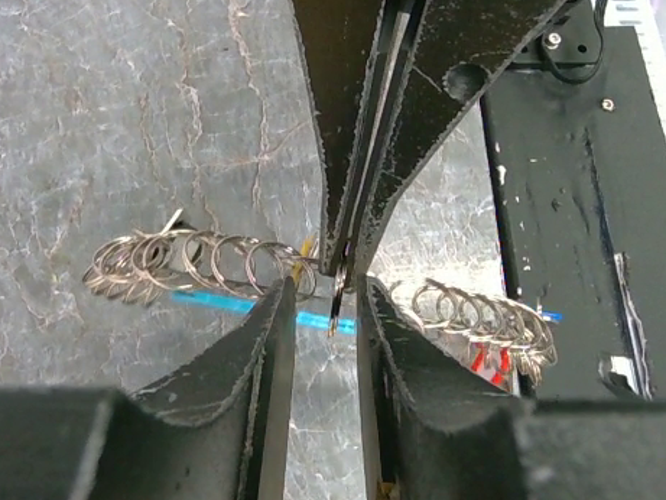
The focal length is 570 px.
In this photo, of the spot at pixel (210, 340) and the spot at pixel (650, 29), the one closer to the camera is the spot at pixel (210, 340).
Judging by eye, the spot at pixel (435, 23) is 93 mm from the camera.
In the real scene, the spot at pixel (556, 22) and the spot at pixel (435, 23) are separated by 311 mm, point to point.
The spot at pixel (210, 340) and the spot at pixel (383, 390) are 216 mm apart.
Between the spot at pixel (250, 398) and the spot at pixel (650, 29), the distance is 410 mm.
